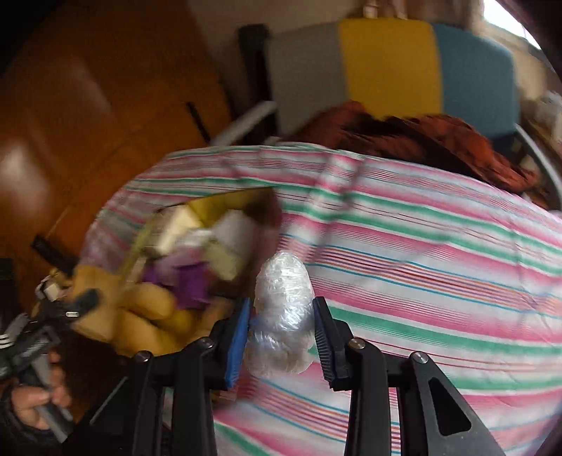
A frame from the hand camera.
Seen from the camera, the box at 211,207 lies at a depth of 36.4 centimeters.
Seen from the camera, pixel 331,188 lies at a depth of 34.9 centimeters.
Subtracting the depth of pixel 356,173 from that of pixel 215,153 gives 23.5 centimeters.
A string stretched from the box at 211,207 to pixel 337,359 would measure 34.2 centimeters.
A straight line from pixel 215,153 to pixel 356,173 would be 43.1 centimeters long.
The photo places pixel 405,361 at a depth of 6.9 centimeters.
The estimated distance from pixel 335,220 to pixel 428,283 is 15.4 centimeters.
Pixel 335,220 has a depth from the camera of 29.9 centimeters.
